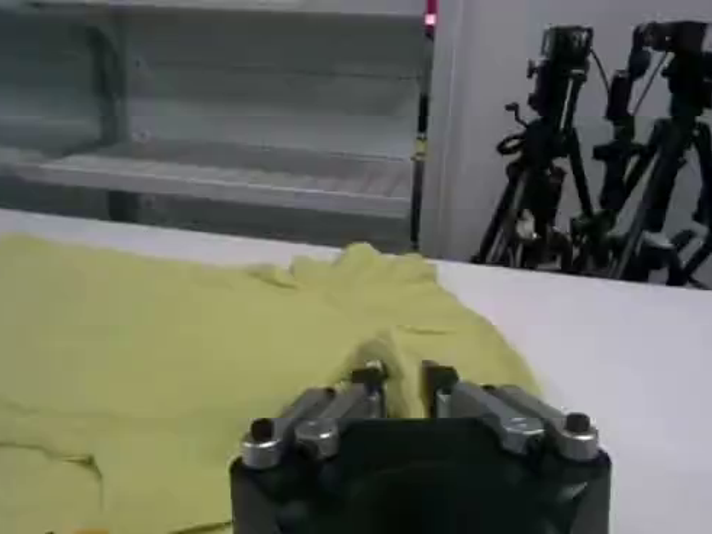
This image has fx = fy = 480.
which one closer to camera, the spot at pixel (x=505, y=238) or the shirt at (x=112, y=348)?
shirt at (x=112, y=348)

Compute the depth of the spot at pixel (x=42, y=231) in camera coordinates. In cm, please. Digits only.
55.1

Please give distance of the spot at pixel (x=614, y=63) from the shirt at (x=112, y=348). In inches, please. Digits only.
52.8

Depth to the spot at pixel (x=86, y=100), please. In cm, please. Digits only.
131.4

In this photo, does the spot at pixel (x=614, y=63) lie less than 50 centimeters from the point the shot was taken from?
no

